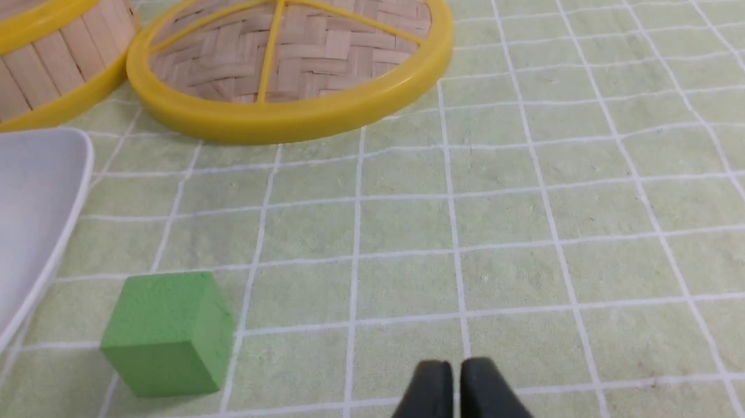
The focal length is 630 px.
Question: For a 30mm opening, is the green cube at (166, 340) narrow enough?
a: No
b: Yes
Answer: a: No

